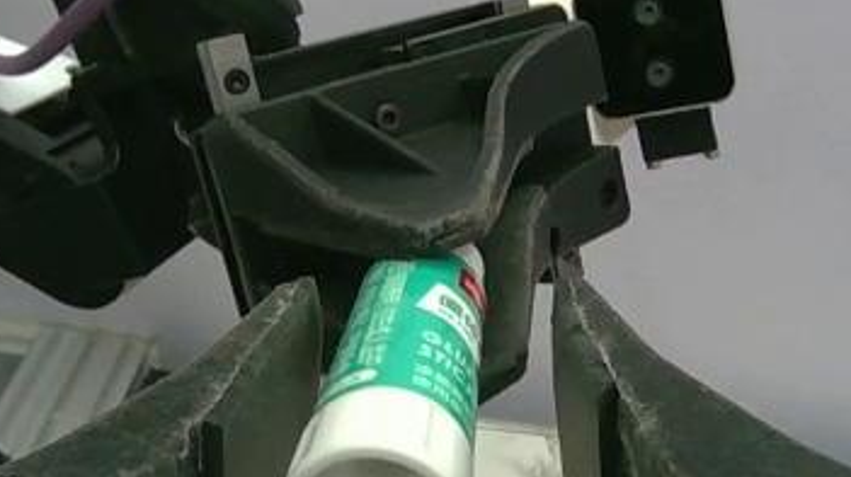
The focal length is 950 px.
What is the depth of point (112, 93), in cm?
30.0
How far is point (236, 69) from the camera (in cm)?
21.4
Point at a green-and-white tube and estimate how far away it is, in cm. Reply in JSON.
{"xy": [408, 398], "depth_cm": 10.1}
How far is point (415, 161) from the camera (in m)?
0.18
